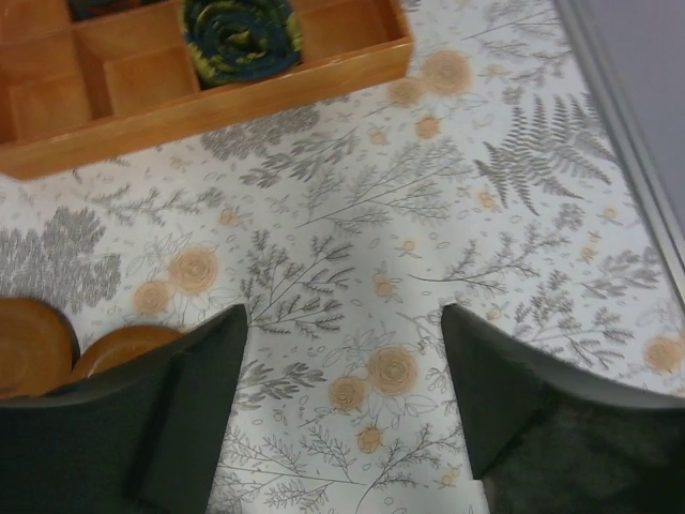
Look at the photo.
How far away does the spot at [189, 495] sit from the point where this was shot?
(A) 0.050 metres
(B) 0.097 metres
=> B
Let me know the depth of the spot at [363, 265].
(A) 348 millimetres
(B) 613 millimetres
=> A
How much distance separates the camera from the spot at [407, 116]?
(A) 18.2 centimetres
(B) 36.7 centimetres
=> B
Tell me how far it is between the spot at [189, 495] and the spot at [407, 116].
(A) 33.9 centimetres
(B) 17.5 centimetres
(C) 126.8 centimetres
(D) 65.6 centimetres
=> A
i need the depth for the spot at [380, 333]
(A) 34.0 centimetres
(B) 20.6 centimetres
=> A
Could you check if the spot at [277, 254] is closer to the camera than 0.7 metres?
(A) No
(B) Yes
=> B
